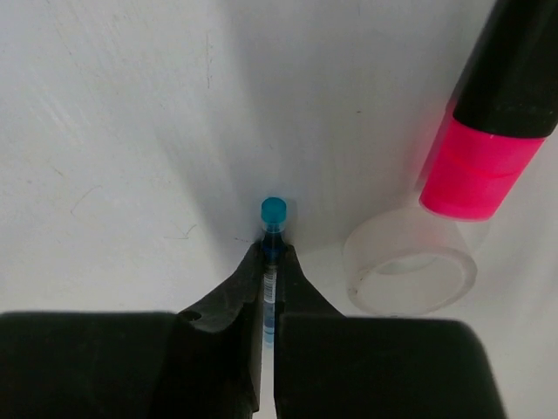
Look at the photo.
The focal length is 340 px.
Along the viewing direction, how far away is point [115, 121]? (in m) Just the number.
0.105

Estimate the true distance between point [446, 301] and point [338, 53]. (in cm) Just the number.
11.3

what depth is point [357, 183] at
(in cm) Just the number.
12.3

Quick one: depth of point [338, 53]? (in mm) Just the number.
91

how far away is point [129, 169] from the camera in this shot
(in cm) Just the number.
11.8

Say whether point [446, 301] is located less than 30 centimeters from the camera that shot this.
Yes.

